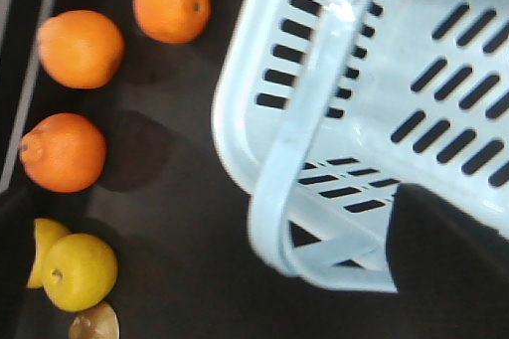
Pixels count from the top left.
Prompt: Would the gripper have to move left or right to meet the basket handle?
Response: Right, that's it.

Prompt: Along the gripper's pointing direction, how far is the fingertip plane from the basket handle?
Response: 0.035 m more.

